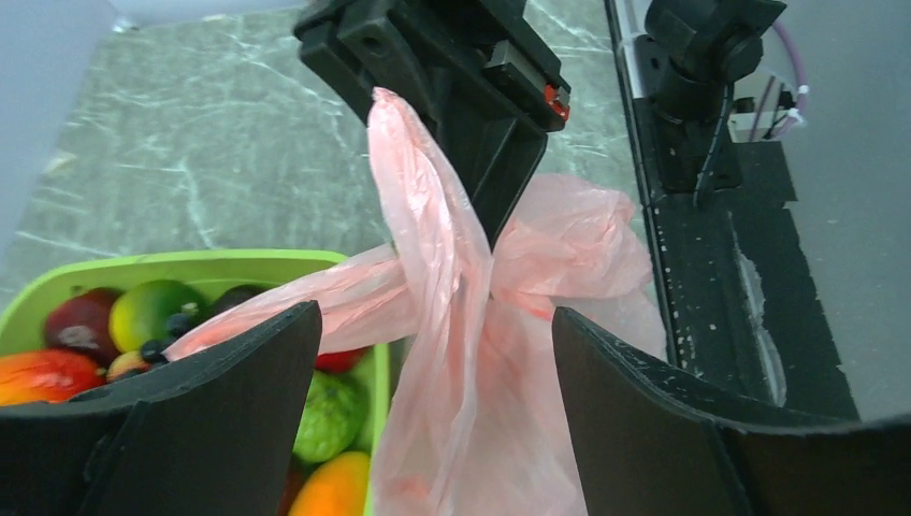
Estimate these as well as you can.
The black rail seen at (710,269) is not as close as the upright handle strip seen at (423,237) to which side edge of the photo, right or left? left
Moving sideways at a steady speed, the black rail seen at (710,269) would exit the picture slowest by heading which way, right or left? left
